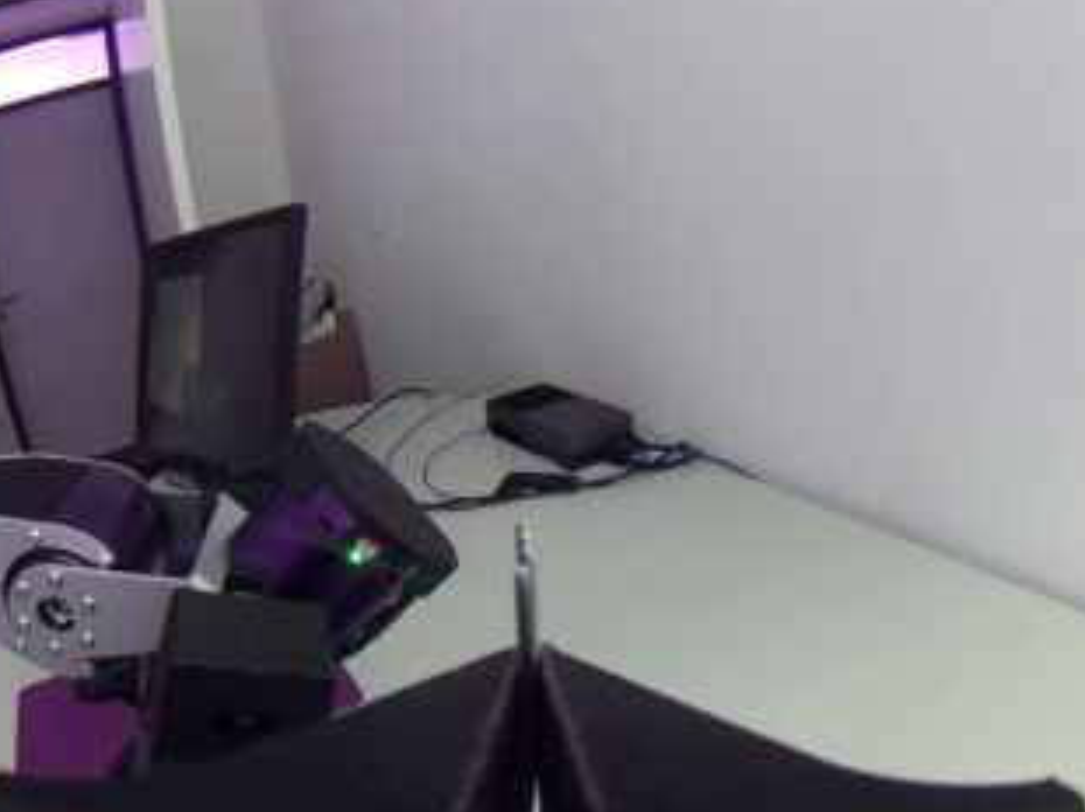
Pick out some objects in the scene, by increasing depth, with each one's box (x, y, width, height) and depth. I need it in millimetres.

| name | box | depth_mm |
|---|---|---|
| purple mat | [14, 665, 350, 112] | 653 |
| black monitor | [136, 203, 172, 269] | 1014 |
| brown cardboard box | [298, 308, 73, 105] | 2283 |

